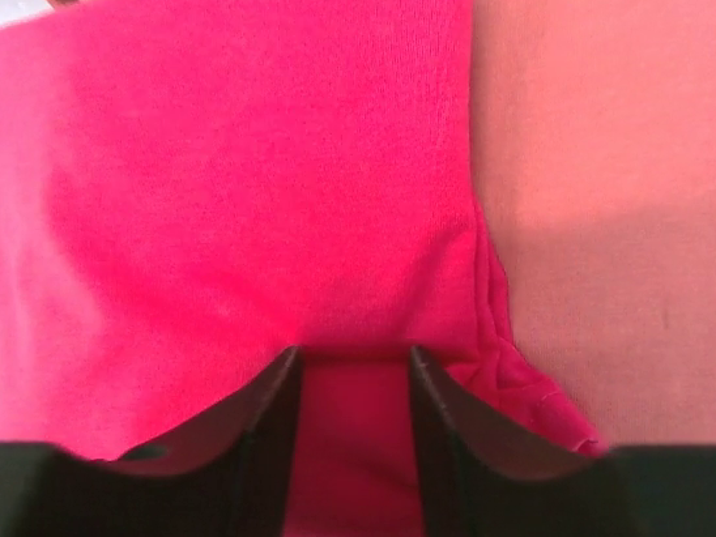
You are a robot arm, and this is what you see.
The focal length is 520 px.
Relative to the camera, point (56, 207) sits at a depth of 14 centimeters.
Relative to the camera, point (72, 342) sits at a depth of 14 centimeters.
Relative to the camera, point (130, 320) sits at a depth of 14 centimeters.
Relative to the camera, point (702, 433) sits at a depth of 13 centimeters.
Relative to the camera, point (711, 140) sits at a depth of 14 centimeters.
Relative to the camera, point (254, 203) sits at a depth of 13 centimeters.
